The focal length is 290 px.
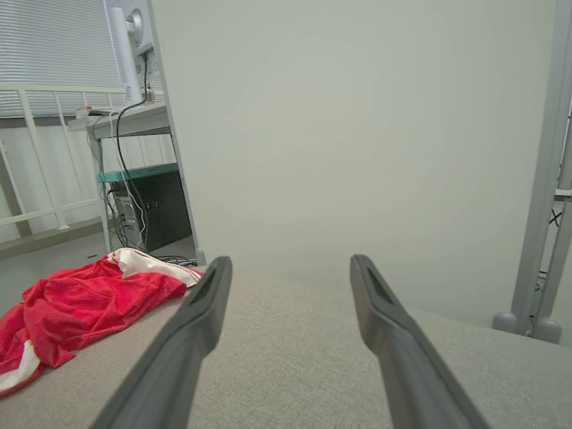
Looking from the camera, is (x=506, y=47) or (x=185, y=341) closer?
(x=185, y=341)

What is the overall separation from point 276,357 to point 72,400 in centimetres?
21.0

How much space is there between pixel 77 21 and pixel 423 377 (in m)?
2.840

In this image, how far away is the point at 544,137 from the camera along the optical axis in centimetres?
46.9

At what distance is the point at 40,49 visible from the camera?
6.303 feet

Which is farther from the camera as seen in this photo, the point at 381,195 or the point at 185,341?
the point at 381,195

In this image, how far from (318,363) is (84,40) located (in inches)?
105.96

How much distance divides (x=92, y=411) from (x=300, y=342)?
214 millimetres

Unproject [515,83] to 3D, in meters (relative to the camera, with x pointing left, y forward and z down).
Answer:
(-0.368, 0.476, -0.210)

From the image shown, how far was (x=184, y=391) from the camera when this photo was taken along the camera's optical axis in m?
0.063

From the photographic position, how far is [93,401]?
269mm

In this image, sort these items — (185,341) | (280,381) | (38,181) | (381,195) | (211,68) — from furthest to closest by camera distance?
(38,181) → (211,68) → (381,195) → (280,381) → (185,341)

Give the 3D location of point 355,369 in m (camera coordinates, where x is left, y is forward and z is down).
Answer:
(-0.069, 0.278, 0.154)

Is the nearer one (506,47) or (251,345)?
(251,345)

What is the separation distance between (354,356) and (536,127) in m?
0.474

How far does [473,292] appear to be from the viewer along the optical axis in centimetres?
57.3

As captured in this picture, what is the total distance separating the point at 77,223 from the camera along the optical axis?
206.3 centimetres

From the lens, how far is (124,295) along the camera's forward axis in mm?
408

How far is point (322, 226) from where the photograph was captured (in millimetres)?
748

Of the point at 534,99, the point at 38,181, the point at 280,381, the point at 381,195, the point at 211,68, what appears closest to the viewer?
the point at 280,381

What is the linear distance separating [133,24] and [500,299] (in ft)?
4.789

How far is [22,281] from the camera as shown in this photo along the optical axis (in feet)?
5.754

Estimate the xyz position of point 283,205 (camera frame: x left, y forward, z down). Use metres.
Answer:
(0.008, 0.807, -0.024)
